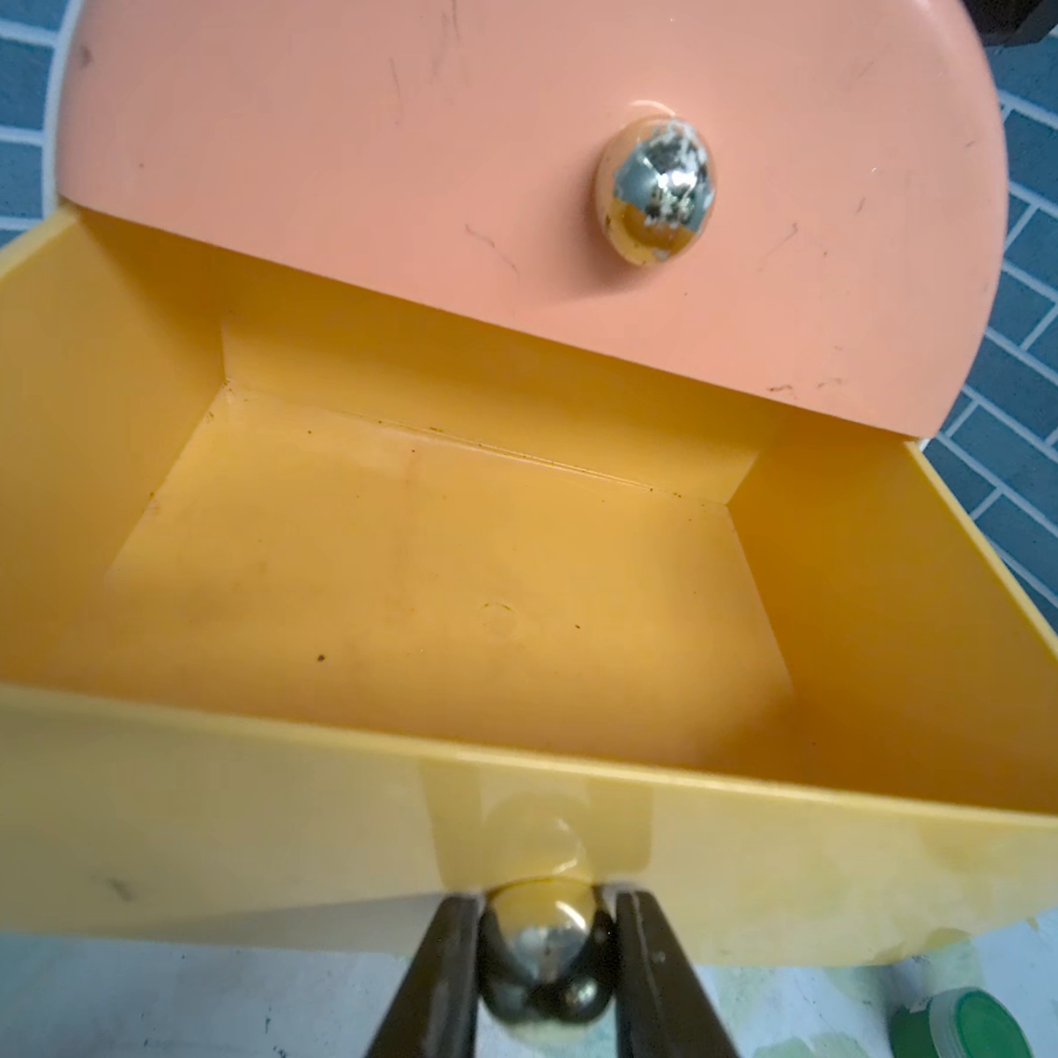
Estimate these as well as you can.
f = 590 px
Query: The glossy knob at (x=652, y=189) width? Report lengths in cm.
Result: 2.2
